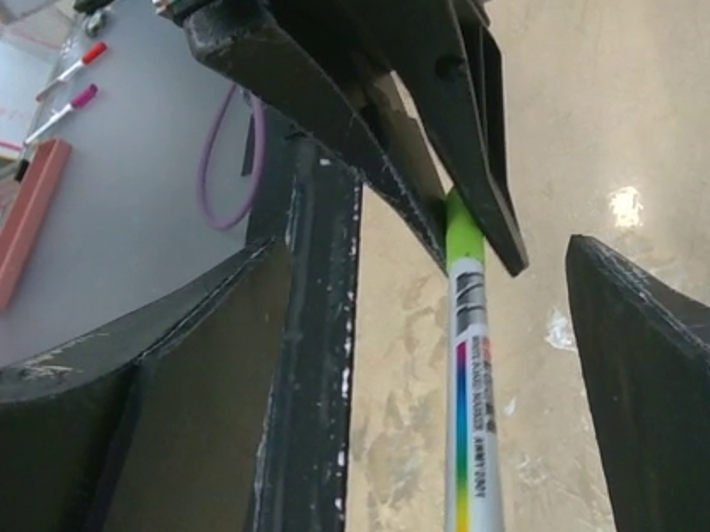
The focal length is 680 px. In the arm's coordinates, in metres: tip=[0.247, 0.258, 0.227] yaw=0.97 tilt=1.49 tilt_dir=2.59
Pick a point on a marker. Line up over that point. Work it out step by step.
Marker: at (473, 488)
Where the gripper would land: (488, 294)
Gap right in the picture ≈ 0.007 m (measured parallel to the ground, though from here the point appears left of the landing spot)
Gap up in the picture ≈ -0.050 m
Picture right, in the arm's axes = (cos(yaw), sin(yaw)) = (cos(0.97), sin(0.97)) = (0.565, 0.825)
Picture up, in the arm's axes = (-sin(yaw), cos(yaw)) = (-0.825, 0.565)
Move = gap right × picture right + gap up × picture up = 0.007 × (0.565, 0.825) + (-0.050) × (-0.825, 0.565) = (0.045, -0.022) m
New position = tip + move = (0.247, 0.258) + (0.045, -0.022) = (0.292, 0.236) m
Distance to move = √(0.045² + (-0.022)²) = 0.050 m
Lined up before moving (within 0.02 m)? 0.050 ≥ 0.02, so no
